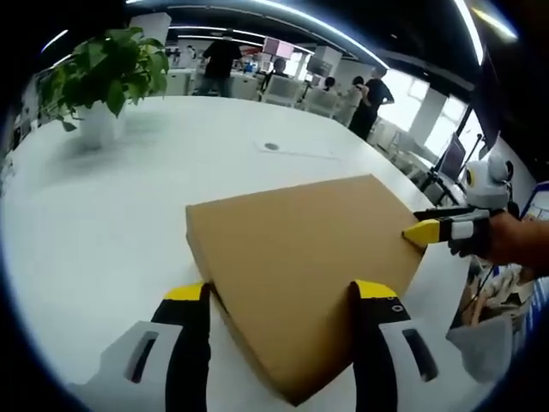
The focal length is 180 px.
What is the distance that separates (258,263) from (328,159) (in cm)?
48.4

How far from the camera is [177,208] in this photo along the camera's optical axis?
0.235 m

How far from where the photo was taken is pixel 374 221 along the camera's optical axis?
17.9 centimetres

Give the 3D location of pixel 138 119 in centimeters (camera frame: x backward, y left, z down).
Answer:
(-41.2, 47.5, -28.2)

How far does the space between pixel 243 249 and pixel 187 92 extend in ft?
10.458

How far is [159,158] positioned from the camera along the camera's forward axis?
302 millimetres

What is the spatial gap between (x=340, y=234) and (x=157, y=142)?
43.4 cm

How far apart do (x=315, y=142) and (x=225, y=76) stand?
2.379 meters

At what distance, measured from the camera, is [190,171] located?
0.302 meters

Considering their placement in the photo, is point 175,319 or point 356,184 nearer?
point 175,319

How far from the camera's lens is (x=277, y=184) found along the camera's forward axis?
0.348 metres

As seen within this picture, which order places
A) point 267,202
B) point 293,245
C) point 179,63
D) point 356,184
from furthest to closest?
point 179,63 → point 356,184 → point 267,202 → point 293,245

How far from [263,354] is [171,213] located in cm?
22.4

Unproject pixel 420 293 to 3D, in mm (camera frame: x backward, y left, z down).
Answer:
(-234, -264, 169)

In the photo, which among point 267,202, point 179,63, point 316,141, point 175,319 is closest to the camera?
point 175,319

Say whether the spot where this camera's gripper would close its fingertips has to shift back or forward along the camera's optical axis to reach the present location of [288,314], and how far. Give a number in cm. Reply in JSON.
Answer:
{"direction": "back", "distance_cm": 3.7}

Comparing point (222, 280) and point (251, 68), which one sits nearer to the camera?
point (222, 280)

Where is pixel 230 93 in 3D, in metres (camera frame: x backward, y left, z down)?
(-2.380, 0.797, -1.729)

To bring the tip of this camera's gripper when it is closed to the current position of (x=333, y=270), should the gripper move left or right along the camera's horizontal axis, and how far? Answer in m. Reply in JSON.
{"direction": "right", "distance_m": 0.039}

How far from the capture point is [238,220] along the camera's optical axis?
12.5 centimetres

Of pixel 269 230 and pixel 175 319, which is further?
pixel 269 230

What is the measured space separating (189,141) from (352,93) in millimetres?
3595

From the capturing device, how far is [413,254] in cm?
16.4

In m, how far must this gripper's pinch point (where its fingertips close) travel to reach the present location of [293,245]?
0.025

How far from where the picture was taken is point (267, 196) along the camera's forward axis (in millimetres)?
152

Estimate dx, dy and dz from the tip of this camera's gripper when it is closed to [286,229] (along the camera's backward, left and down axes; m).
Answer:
(-0.008, -0.006, -0.032)

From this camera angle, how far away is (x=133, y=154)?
285 mm
